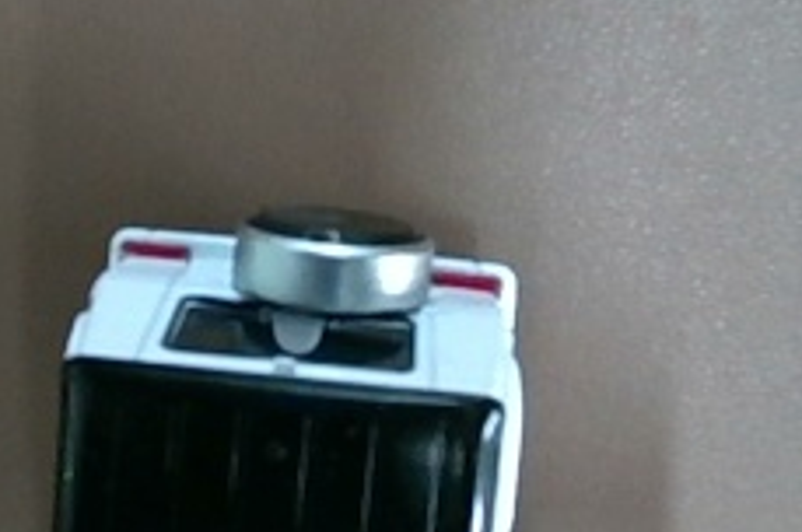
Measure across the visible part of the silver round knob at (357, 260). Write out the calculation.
Actual size ≈ 2.0 cm
Opposite edges: (236, 260), (429, 260)
Size in the image = 429 - 236 = 193 px
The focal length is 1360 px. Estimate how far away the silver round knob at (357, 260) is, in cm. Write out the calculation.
Distance = focal length × actual size / size in the image = 1360 × 2.0 / 193 = 14.1 cm
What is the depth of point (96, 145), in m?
0.176
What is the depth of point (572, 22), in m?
0.170
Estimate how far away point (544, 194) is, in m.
0.173
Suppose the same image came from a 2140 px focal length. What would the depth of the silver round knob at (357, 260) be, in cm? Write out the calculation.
Distance = focal length × actual size / size in the image = 2140 × 2.0 / 193 = 22.2 cm
